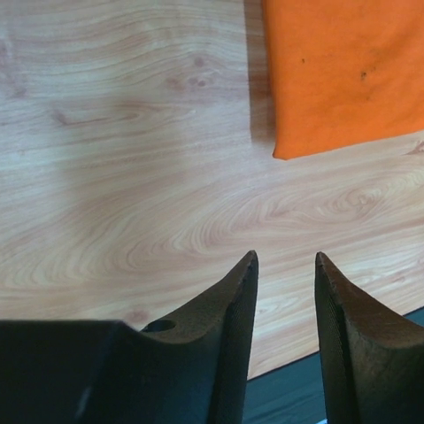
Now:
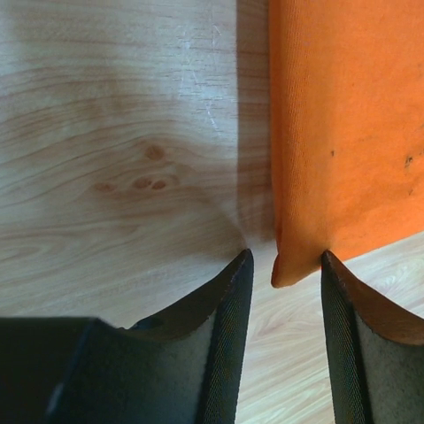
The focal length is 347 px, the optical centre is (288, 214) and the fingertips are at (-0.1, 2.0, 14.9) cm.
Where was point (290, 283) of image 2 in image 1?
[286, 158]
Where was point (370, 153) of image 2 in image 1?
[332, 66]
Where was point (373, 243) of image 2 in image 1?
[345, 137]
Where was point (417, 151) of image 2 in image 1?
[369, 69]
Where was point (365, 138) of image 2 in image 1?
[327, 55]
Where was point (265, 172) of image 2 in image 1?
[266, 82]
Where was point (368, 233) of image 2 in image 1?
[338, 125]
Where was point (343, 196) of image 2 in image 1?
[315, 93]
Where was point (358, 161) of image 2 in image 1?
[324, 70]
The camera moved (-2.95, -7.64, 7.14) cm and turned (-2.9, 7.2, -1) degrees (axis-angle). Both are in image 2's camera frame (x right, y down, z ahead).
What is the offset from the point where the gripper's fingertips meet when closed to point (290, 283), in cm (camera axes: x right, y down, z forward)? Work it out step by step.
In image 1: (286, 158)
Lens distortion: small
Without the rotation = (286, 158) rotated by (2.9, -7.2, 1) degrees = (243, 139)
Disparity in y = 139 - 283 = -144 px
Pixels from centre = 139 - 214 = -75 px
Depth = (focal length · move down - pixels from centre · move ahead) / disparity = (347 · (-7.64) - (-75) · 7.14) / (-144) = (-2651.08 - (-535.5)) / (-144) = -2115.58 / (-144) = 14.7 cm
Right of the camera = (x - centre x) · depth / focal length = (290 - 288) · 14.7 / 347 = 0.1 cm
Down from the camera = (y - centre y) · depth / focal length = (283 - 214) · 14.7 / 347 = 2.9 cm
Offset = (right, down, depth) - fingertips = (0.1, 2.9, 14.7) - (-0.1, 2.0, 14.9) = (0.2, 0.9, -0.2) cm
Would the fingertips close on that exact spot? yes
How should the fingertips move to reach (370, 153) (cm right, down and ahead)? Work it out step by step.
In image 1: (332, 66)
Lens distortion: small
Without the rotation = (332, 66) rotated by (2.9, -7.2, 1) degrees = (291, 47)
Disparity in y = 47 - 153 = -106 px
Pixels from centre = 47 - 214 = -167 px
Depth = (focal length · move down - pixels from centre · move ahead) / disparity = (347 · (-7.64) - (-167) · 7.14) / (-106) = (-2651.08 - (-1192.38)) / (-106) = -1458.7 / (-106) = 13.8 cm
Right of the camera = (x - centre x) · depth / focal length = (370 - 288) · 13.8 / 347 = 3.3 cm
Down from the camera = (y - centre y) · depth / focal length = (153 - 214) · 13.8 / 347 = -2.4 cm
Offset = (right, down, depth) - fingertips = (3.3, -2.4, 13.8) - (-0.1, 2.0, 14.9) = (3.4, -4.4, -1.1) cm
Would the fingertips close on that exact spot? no
